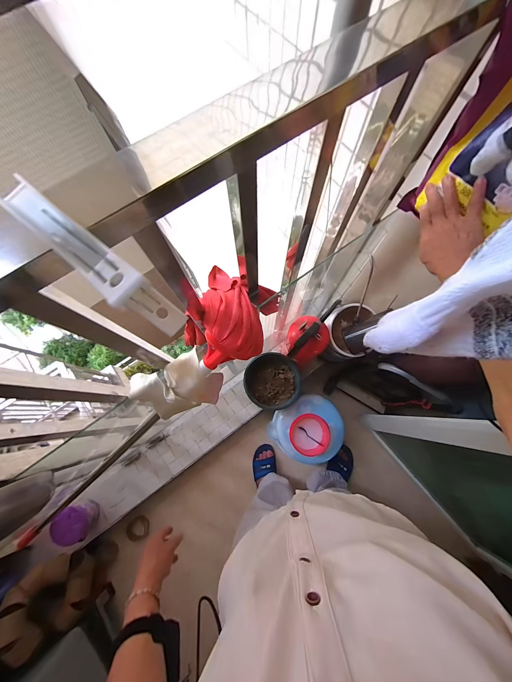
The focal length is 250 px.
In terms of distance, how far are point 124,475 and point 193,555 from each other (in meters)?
0.494

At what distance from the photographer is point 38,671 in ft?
2.712

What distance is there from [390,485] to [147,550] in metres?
1.119

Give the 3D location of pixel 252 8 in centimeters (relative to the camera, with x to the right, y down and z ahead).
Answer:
(-0.8, -86.9, 65.7)

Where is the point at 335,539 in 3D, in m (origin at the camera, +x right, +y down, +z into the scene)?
(0.091, 0.228, 0.289)

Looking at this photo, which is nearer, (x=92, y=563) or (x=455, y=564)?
(x=455, y=564)

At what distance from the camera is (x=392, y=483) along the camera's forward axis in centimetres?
118.2

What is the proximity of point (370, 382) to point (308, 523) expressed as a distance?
40.70 inches

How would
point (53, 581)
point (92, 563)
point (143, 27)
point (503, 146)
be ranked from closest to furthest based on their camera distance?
point (503, 146) → point (143, 27) → point (53, 581) → point (92, 563)

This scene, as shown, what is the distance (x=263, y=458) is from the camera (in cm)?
122.5

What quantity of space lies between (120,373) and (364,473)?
3.991ft

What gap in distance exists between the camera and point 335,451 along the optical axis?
1.042 m

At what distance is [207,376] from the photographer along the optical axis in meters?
0.555

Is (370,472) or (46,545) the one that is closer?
(46,545)

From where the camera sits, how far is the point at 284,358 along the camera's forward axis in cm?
104.7

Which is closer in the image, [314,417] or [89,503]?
[314,417]

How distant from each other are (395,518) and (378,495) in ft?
3.148

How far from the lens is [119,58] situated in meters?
0.742

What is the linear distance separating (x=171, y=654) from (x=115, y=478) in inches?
34.37

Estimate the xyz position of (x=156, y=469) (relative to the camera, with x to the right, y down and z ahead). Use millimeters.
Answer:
(-446, 572, 1126)

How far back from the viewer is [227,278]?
52.6 cm

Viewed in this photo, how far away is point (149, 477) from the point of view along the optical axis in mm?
1127

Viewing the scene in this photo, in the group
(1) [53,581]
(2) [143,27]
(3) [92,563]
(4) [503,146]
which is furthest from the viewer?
(3) [92,563]
